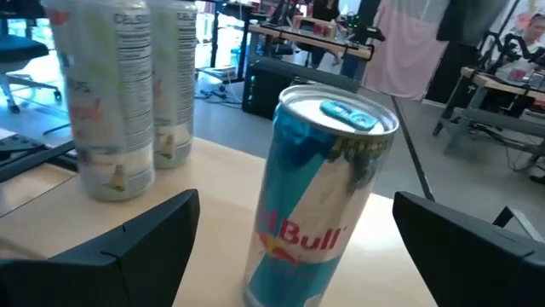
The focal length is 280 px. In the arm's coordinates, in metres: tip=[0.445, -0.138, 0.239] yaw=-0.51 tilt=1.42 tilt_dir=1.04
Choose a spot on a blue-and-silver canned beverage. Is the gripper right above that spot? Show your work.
Blue-and-silver canned beverage: pixel (335, 128)
Spot straight below the gripper: below the picture
Error right in the picture ≈ 0.007 m
Error up in the picture ≈ 0.008 m
Picture right, in the arm's axes = (cos(yaw), sin(yaw)) = (cos(-0.51), sin(-0.51)) = (0.873, -0.488)
Picture up, in the arm's axes = (-sin(yaw), cos(yaw)) = (0.488, 0.873)
Move = error right · picture right + error up · picture up = 0.007 · (0.873, -0.488) + 0.008 · (0.488, 0.873) = (0.010, 0.004) m
Goal = tip + move = (0.445, -0.138) + (0.010, 0.004) = (0.455, -0.134) m
Distance to move = √(0.010² + 0.004²) = 0.011 m
Lined up (within 0.02 m)? 0.011 < 0.02, so yes
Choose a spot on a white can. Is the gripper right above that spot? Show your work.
White can: pixel (108, 73)
Spot straight below the gripper: below the picture
Error right in the picture ≈ -0.121 m
Error up in the picture ≈ 0.091 m
Picture right, in the arm's axes = (cos(yaw), sin(yaw)) = (cos(-0.51), sin(-0.51)) = (0.873, -0.488)
Picture up, in the arm's axes = (-sin(yaw), cos(yaw)) = (0.488, 0.873)
Move = error right · picture right + error up · picture up = -0.121 · (0.873, -0.488) + 0.091 · (0.488, 0.873) = (-0.061, 0.138) m
Goal = tip + move = (0.445, -0.138) + (-0.061, 0.138) = (0.384, 0.000) m
Distance to move = √((-0.061)² + 0.138²) = 0.151 m
Lined up (within 0.02 m)? 0.151 ≥ 0.02, so no
